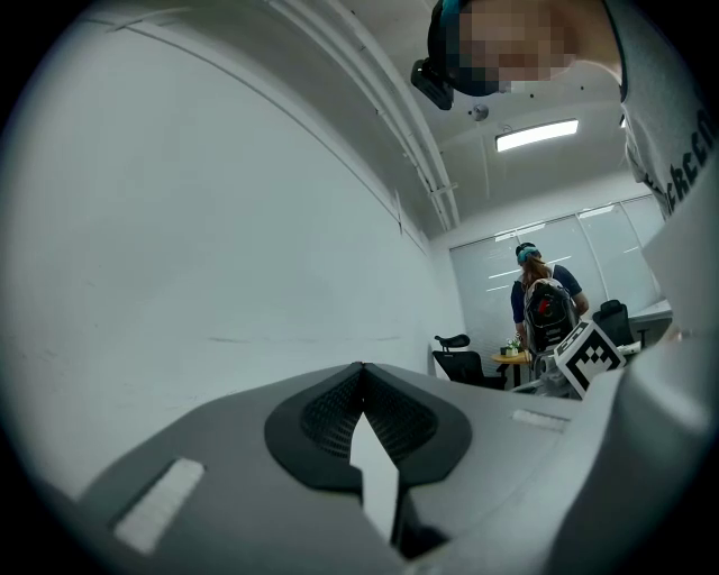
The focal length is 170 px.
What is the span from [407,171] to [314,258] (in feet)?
7.726

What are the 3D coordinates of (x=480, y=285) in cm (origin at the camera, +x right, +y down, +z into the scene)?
(170.8, -0.9, 211.9)

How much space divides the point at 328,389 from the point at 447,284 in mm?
2601

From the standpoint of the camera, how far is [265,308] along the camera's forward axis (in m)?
0.441

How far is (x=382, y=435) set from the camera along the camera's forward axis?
0.083 meters

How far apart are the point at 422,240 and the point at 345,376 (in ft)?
7.818

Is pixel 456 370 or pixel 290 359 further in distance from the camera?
pixel 456 370

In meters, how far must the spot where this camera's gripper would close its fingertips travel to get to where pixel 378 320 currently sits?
0.792

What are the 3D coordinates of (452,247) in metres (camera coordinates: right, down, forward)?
(1.429, -0.605, 2.410)

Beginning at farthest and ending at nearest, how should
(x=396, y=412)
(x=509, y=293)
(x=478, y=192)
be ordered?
1. (x=478, y=192)
2. (x=509, y=293)
3. (x=396, y=412)

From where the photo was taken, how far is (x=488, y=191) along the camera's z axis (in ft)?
6.671

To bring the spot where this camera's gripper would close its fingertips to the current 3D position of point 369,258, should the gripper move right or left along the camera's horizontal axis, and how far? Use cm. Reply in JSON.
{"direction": "right", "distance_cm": 4.3}

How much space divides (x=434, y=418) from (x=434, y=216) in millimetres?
3136

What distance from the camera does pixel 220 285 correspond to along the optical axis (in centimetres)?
35.3

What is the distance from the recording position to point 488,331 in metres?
1.953

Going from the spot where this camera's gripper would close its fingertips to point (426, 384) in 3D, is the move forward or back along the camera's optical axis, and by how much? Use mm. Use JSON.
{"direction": "back", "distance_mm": 31}

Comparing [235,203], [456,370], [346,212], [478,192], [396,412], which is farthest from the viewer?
[478,192]

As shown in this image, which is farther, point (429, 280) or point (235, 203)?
point (429, 280)

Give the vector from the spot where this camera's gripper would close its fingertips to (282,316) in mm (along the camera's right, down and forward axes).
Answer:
(-239, 35, 367)

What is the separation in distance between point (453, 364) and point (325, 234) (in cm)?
151.2

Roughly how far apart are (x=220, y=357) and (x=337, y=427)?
0.406 m

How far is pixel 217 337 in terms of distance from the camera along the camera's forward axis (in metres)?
0.323

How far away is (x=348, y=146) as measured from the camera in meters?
1.121

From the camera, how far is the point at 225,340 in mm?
335

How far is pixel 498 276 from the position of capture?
6.535ft

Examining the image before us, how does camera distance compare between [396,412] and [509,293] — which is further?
[509,293]

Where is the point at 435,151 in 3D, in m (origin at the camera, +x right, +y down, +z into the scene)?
(0.711, -1.284, 1.274)
